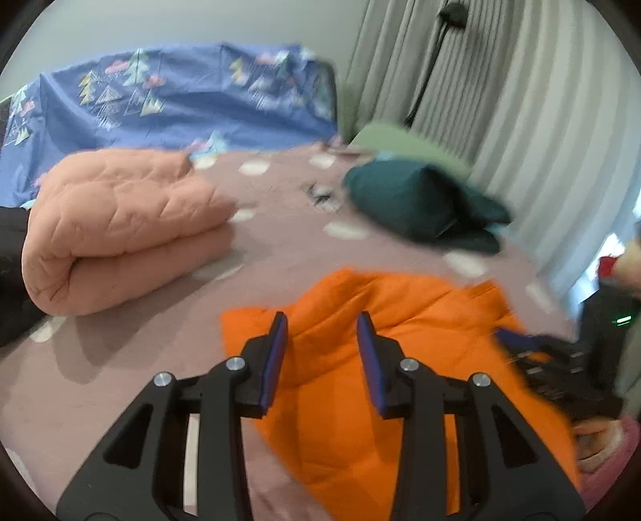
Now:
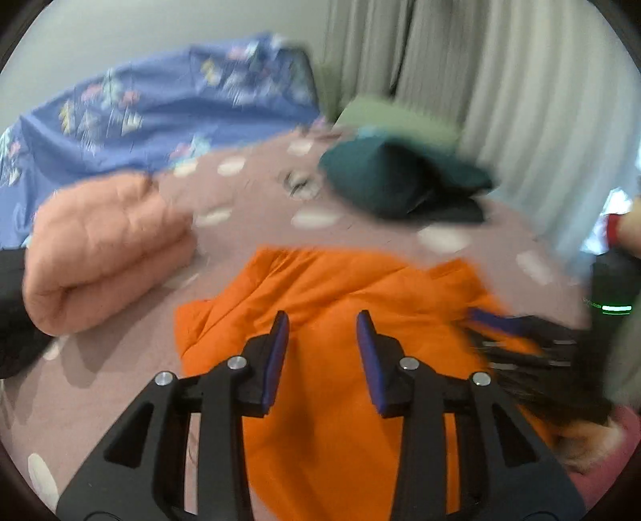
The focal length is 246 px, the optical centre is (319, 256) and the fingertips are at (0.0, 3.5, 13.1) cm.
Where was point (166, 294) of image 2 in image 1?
[197, 287]
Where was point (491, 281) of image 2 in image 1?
[512, 303]
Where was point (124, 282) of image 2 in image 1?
[148, 264]
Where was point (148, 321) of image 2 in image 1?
[172, 315]
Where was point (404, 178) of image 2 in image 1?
[437, 203]
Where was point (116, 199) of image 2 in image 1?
[149, 170]
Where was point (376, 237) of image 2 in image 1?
[409, 256]
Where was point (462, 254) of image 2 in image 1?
[488, 278]
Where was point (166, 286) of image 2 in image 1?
[196, 278]
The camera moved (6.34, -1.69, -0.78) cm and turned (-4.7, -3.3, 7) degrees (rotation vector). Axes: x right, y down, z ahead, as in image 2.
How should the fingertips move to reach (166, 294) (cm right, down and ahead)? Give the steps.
In image 1: (197, 287)
Lens distortion: too large to triangulate
Estimated depth ≈ 22.1 cm
Right of the camera ≈ -16.2 cm
Down from the camera ≈ 4.1 cm
Offset = (right, down, depth) − fingertips = (-16.2, 4.1, 22.1) − (0.0, 3.5, 13.1) = (-16.2, 0.6, 9.0) cm
Would closing now pinch that exact spot? no
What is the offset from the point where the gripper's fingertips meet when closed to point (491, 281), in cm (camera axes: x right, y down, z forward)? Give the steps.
In image 1: (512, 303)
Lens distortion: too large to triangulate
Estimated depth ≈ 26.7 cm
Right of the camera ≈ 22.8 cm
Down from the camera ≈ 3.4 cm
Offset = (right, down, depth) − fingertips = (22.8, 3.4, 26.7) − (0.0, 3.5, 13.1) = (22.8, -0.1, 13.6) cm
Would closing now pinch that exact spot? no
